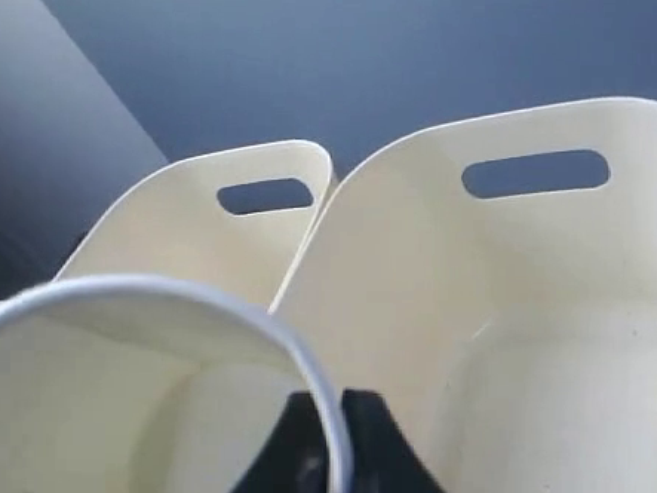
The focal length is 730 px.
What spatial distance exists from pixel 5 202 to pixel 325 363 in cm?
137.1

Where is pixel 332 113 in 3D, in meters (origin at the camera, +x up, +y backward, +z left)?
(0.160, -0.879, -0.005)

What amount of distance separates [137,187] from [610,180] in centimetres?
30.1

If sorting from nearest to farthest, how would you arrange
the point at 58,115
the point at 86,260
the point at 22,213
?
the point at 86,260 < the point at 58,115 < the point at 22,213

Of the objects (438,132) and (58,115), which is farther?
(58,115)

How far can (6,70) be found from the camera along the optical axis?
1.168 metres

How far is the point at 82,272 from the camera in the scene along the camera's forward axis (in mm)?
468

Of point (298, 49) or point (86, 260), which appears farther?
point (298, 49)

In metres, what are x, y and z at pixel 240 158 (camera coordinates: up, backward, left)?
(0.058, -0.478, 0.057)

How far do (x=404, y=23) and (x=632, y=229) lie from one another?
0.435 metres

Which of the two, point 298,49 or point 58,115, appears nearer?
point 298,49

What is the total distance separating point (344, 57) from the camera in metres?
0.809

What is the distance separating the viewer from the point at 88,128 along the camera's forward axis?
1.178m

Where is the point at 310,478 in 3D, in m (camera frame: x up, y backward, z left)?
(-0.028, -0.088, 0.002)

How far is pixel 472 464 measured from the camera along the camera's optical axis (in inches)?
15.72

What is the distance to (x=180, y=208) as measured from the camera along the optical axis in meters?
0.511

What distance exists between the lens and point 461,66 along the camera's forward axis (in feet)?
2.470

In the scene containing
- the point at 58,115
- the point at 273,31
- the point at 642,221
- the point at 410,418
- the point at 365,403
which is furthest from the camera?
the point at 58,115

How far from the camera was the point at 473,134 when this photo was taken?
1.252 feet

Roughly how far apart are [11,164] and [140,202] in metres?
1.026

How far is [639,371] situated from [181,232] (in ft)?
1.009

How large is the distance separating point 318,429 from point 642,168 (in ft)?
0.952

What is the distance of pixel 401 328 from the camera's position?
0.414m
